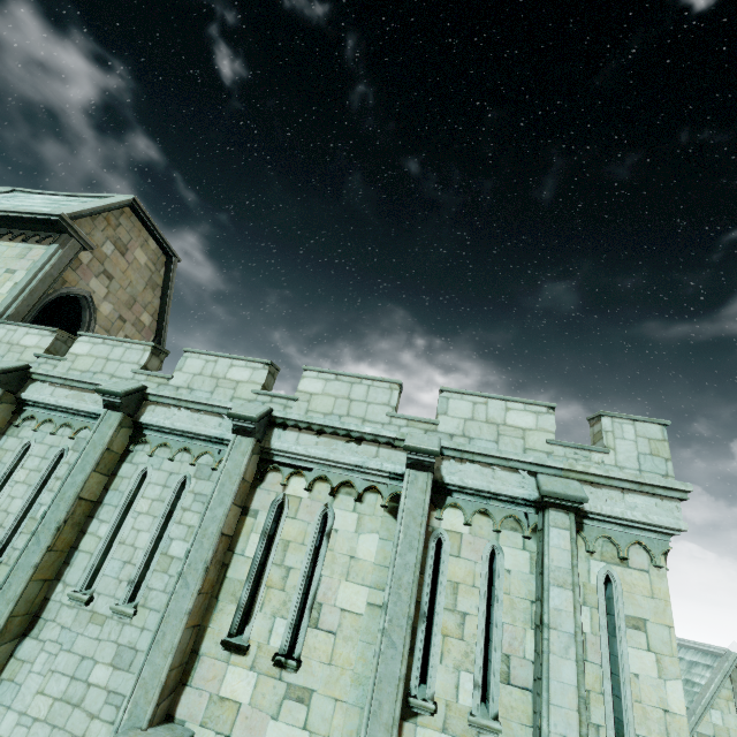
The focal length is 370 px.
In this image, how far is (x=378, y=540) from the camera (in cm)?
698

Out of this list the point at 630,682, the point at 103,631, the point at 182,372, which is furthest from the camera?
the point at 182,372

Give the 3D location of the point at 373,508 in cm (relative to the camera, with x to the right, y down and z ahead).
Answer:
(10, 276, 728)

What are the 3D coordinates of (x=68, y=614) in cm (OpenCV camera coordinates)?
(-556, 456, 684)

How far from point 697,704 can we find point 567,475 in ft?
74.9

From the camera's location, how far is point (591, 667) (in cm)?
580

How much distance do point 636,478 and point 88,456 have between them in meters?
10.9

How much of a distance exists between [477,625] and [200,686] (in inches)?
186

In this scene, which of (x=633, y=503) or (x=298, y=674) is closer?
(x=298, y=674)

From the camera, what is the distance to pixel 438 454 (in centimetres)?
672

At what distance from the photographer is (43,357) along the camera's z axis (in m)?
9.68

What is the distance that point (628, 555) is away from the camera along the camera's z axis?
6.49 m

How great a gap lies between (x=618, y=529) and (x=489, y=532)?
2259 mm

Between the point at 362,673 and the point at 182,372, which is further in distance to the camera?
the point at 182,372

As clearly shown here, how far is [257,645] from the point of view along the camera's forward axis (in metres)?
6.36

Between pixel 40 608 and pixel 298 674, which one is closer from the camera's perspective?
pixel 298 674

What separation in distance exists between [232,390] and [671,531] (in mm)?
9078

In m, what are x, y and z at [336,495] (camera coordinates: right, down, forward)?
(-0.64, 2.58, 7.46)

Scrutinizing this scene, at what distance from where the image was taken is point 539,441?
738cm

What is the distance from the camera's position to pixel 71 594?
6887mm

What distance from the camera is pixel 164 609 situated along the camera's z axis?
6.21 metres

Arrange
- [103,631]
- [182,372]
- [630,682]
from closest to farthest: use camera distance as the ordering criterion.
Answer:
1. [630,682]
2. [103,631]
3. [182,372]

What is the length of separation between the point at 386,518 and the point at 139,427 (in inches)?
236
